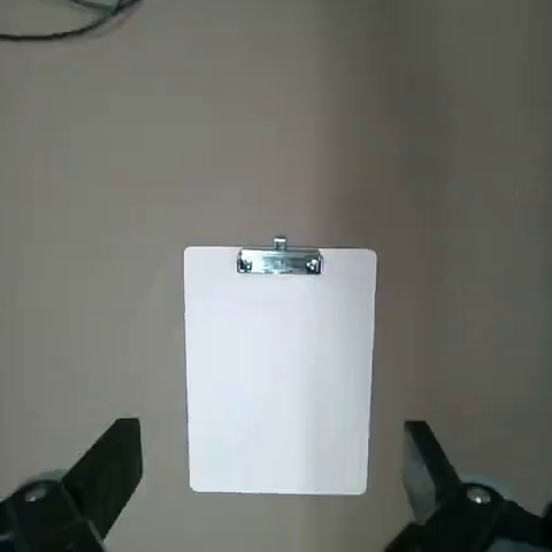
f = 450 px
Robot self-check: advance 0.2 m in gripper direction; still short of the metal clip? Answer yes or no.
yes

